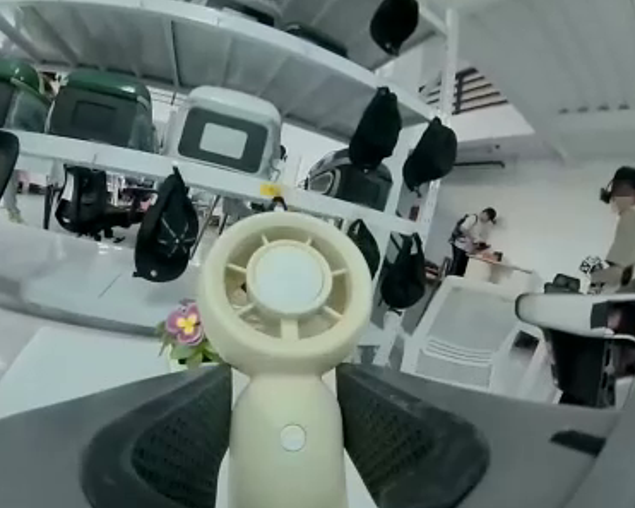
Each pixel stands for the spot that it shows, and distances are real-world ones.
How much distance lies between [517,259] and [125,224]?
4.683m

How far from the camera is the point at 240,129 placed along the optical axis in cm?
64.2

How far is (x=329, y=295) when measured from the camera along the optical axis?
9.6cm

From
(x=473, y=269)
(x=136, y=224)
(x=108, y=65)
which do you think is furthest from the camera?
(x=473, y=269)

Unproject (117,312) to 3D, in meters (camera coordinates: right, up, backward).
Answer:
(-0.496, -0.153, -0.526)

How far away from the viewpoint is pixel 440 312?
39.05 inches

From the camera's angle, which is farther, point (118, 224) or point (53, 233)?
point (118, 224)

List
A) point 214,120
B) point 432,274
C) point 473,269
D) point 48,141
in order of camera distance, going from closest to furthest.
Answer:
point 48,141
point 214,120
point 432,274
point 473,269

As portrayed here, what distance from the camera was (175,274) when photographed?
0.572 meters

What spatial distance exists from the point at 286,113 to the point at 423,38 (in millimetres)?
713

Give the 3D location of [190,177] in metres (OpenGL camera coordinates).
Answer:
(-0.297, 0.184, -0.550)

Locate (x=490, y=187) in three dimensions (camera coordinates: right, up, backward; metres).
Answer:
(2.896, 1.070, -3.918)

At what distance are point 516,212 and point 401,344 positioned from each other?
3.756 meters

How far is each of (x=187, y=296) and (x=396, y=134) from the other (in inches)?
31.53

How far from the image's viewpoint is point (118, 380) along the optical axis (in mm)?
311

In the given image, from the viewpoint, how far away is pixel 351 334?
90 mm

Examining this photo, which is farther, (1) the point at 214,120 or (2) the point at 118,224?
(2) the point at 118,224

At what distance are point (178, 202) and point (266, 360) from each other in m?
0.548

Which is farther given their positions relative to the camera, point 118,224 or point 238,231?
point 118,224

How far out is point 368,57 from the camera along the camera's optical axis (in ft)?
3.770

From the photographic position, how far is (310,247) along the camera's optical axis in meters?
0.107

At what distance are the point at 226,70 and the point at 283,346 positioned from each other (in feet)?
3.426

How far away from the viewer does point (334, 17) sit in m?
0.881
